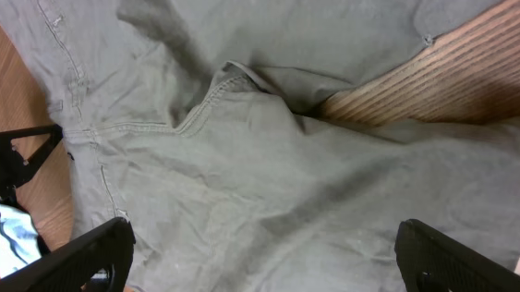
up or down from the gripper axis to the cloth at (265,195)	down
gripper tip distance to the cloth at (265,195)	17.6 centimetres
